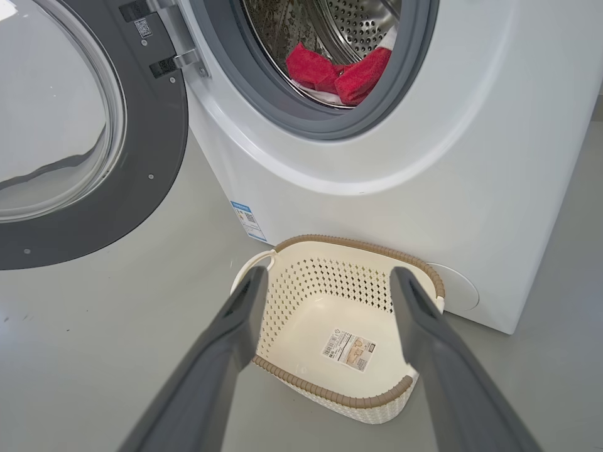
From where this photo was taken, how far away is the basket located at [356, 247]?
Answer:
0.496 m
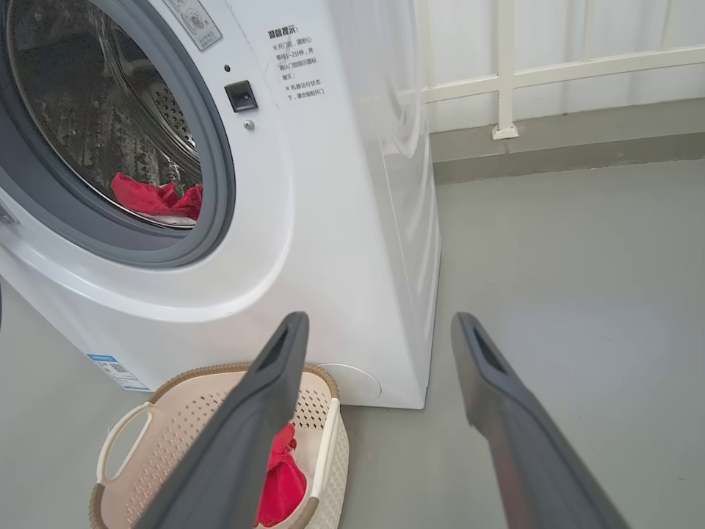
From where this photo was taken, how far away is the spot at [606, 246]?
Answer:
0.718 m
